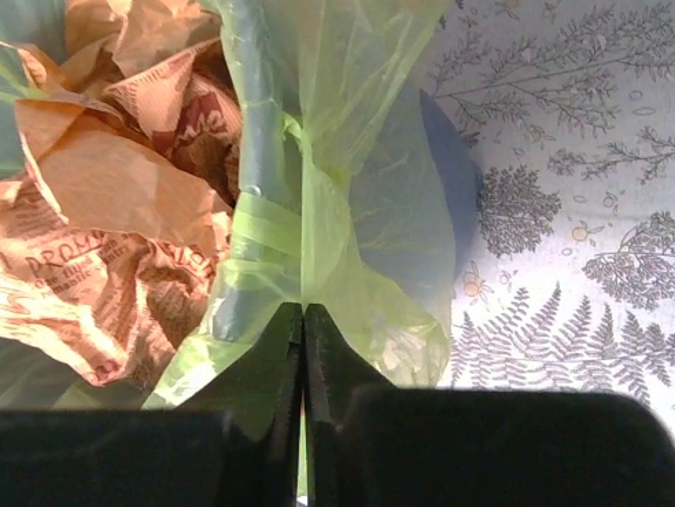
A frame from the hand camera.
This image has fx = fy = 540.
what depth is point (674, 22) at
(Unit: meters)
0.327
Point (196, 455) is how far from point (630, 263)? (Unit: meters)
0.363
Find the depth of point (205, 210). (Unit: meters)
0.229
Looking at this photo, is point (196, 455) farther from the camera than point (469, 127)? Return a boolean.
False
